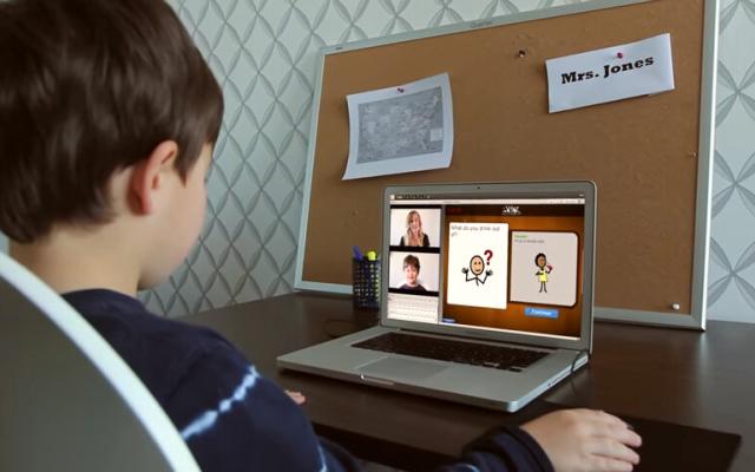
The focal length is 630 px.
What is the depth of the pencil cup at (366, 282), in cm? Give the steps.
Edge pixels: (364, 256), (364, 308)
Actual size ≈ 9.8 cm
Size in the image = 308 − 256 = 52 px
Depth = focal length × actual size / size in the image = 630 × 9.8 / 52 = 118.7 cm
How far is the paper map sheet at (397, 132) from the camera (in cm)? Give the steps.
Edge pixels: (348, 126), (453, 126)
Actual size ≈ 21.6 cm
Size in the image = 453 − 348 = 105 px
Depth = focal length × actual size / size in the image = 630 × 21.6 / 105 = 129.6 cm
